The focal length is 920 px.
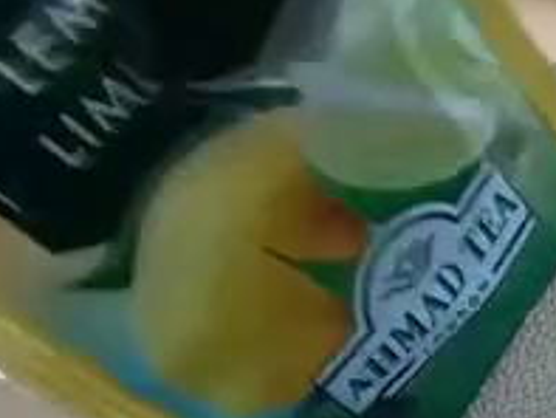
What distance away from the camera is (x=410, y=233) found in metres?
0.10

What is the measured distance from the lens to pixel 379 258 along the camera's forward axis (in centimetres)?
10.4

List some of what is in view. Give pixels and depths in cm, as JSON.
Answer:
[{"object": "yellow tea sachet", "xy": [283, 193], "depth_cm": 10.2}]

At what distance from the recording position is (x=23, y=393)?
0.11m

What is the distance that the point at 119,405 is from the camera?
0.10 meters

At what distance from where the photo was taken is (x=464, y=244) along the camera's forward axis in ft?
0.35

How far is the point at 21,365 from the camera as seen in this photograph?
3.88 inches

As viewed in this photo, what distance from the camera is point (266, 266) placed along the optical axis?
10.1cm

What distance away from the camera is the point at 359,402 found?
10.3cm
